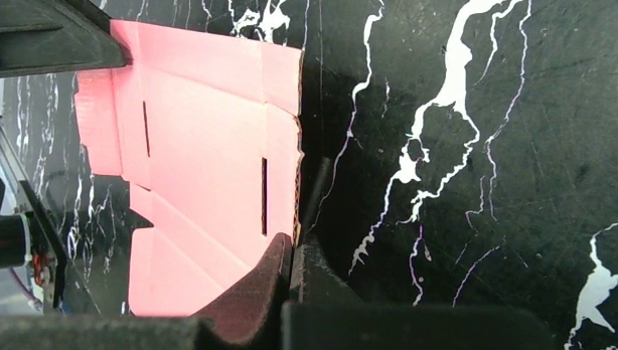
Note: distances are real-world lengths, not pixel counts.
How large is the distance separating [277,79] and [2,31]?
0.567 ft

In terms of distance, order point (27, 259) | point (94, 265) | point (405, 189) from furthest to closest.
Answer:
point (27, 259) > point (94, 265) > point (405, 189)

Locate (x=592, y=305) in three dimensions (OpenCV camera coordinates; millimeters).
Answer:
(72, 33, 108)

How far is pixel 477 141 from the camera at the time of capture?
130mm

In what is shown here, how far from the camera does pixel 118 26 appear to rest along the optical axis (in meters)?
0.25

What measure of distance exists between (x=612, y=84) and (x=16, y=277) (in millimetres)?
726

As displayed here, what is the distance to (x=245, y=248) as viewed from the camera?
0.20 m

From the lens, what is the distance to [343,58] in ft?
0.55

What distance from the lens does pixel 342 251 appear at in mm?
169

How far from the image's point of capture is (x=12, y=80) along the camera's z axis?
62.2cm

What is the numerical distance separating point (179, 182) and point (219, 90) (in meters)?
0.07

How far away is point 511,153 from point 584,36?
0.03 m

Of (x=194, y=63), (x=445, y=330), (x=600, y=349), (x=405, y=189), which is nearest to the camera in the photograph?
(x=445, y=330)

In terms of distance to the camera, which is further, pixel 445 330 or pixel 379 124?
pixel 379 124

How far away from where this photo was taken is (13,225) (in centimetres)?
50.2

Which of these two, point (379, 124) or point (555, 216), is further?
point (379, 124)

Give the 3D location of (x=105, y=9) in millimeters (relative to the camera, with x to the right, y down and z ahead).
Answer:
(-160, -130, 350)

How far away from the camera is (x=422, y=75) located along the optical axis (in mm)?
143

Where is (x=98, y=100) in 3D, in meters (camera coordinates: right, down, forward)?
(-0.127, -0.045, 0.267)

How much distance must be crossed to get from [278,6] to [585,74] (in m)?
0.13

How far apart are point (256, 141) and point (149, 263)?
0.15m

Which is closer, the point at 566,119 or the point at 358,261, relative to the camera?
the point at 566,119

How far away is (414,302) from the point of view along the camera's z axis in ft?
0.48
